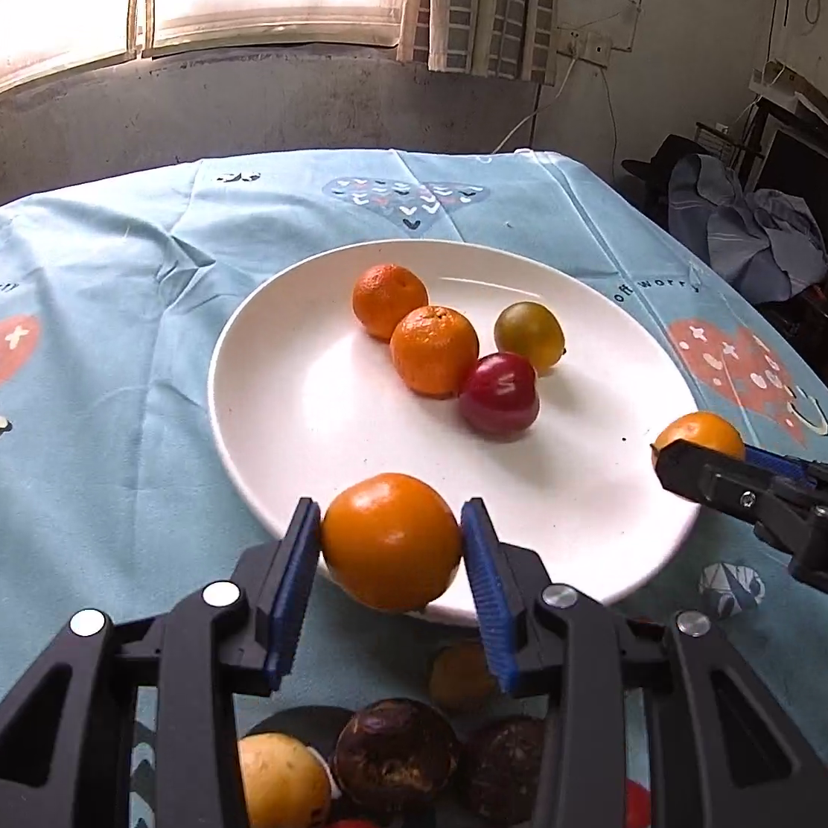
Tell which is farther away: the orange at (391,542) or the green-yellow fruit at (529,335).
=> the green-yellow fruit
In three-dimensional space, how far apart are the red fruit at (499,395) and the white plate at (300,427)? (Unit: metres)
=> approximately 0.095 m
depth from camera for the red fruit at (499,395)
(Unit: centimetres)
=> approximately 20.7 cm
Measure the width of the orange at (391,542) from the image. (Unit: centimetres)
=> approximately 3.4 cm
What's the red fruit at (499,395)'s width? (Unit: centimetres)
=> approximately 3.8 cm
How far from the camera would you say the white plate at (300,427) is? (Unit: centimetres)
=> approximately 21.6 cm
